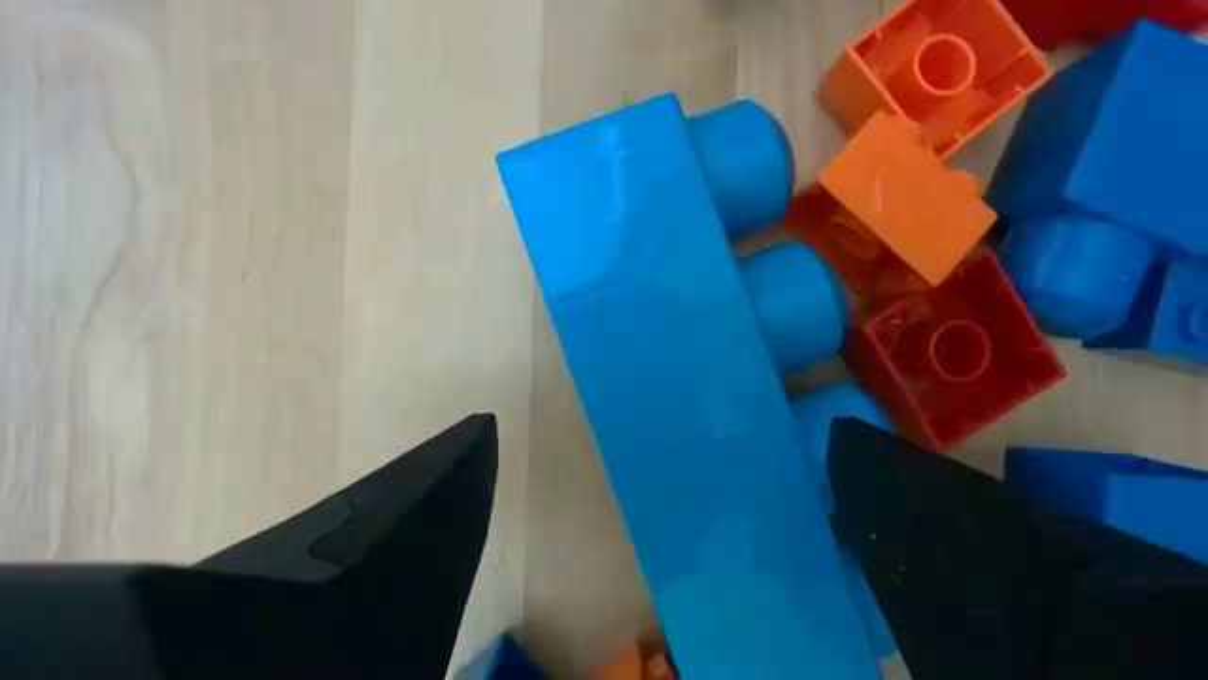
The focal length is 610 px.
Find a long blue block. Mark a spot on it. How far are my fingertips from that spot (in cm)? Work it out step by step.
Where the fingertips would meet: pixel (666, 453), depth ≈ 11.0 cm
Long blue block: pixel (1097, 187), depth ≈ 11.5 cm
Forward = object depth - fingertip depth = 11.5 - 11.0 = 0.5 cm
Right of the fingertips ≈ 8.3 cm
Down from the fingertips ≈ -4.9 cm
Total distance = √(forward² + right² + down²) = √(0.5² + 8.3² + (-4.9)²) = 9.7 cm
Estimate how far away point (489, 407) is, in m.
0.145
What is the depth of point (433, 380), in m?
0.145
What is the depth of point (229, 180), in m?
0.144
